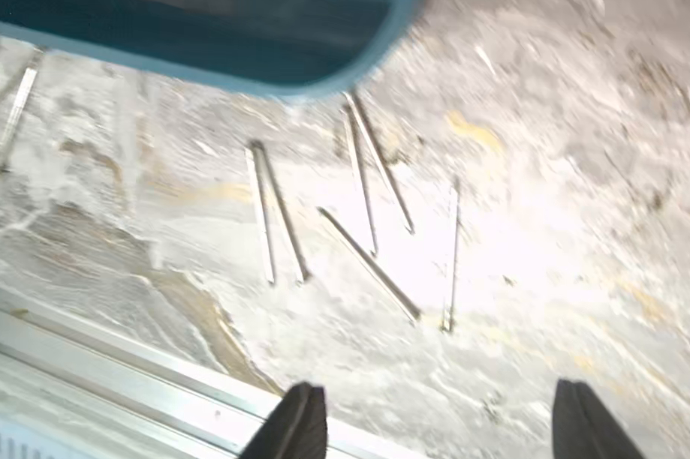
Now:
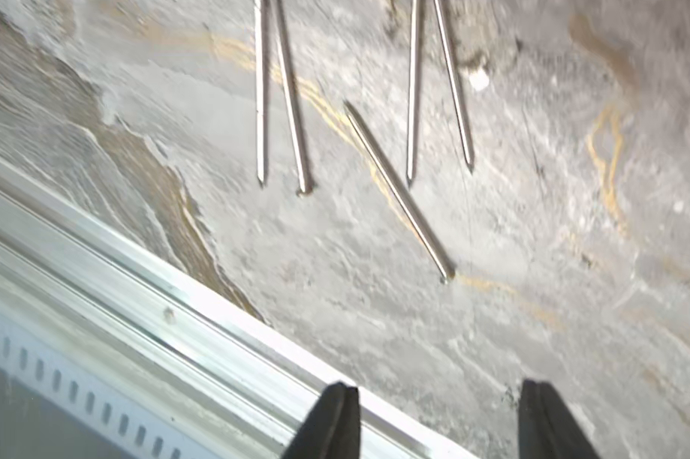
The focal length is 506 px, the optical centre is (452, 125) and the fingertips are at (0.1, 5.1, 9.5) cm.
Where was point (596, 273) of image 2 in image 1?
[518, 289]
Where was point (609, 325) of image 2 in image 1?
[539, 328]
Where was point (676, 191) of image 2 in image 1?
[549, 213]
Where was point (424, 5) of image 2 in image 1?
[354, 130]
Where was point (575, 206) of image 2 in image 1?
[488, 242]
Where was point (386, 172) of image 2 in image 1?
[356, 252]
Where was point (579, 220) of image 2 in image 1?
[494, 251]
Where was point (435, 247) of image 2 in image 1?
[402, 299]
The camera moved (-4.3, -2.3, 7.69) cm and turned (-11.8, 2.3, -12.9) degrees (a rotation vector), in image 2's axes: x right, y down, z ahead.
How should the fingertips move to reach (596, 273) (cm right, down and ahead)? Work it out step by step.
Match in image 1: (518, 289)
Lens distortion: small
With the camera's turn undone = (518, 289) rotated by (11.8, -2.3, 12.9) degrees = (470, 188)
Parallax in x = 470 - 596 = -126 px
Pixels from centre = 470 - 452 = 18 px
Depth = (focal length * move right - pixels from centre * move ahead) / parallax = (506 * (-4.3) - 18 * 7.69) / (-126) = (-2175.8 - 138.42) / (-126) = -2314.22 / (-126) = 18.4 cm
Right of the camera ≈ 5.3 cm
Down from the camera ≈ 5.0 cm
Offset = (right, down, depth) - fingertips = (5.3, 5.0, 18.4) - (0.1, 5.1, 9.5) = (5.2, -0.1, 8.9) cm
Would closing now pinch that exact spot? no
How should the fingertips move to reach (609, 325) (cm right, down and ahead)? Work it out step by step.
Match in image 1: (539, 328)
Lens distortion: small
With the camera's turn undone = (539, 328) rotated by (11.8, -2.3, 12.9) degrees = (481, 226)
Parallax in x = 481 - 609 = -128 px
Pixels from centre = 481 - 452 = 29 px
Depth = (focal length * move right - pixels from centre * move ahead) / parallax = (506 * (-4.3) - 29 * 7.69) / (-128) = (-2175.8 - 223.01) / (-128) = -2398.81 / (-128) = 18.7 cm
Right of the camera ≈ 5.9 cm
Down from the camera ≈ 7.0 cm
Offset = (right, down, depth) - fingertips = (5.9, 7.0, 18.7) - (0.1, 5.1, 9.5) = (5.8, 1.9, 9.2) cm
Would closing now pinch that exact spot? no
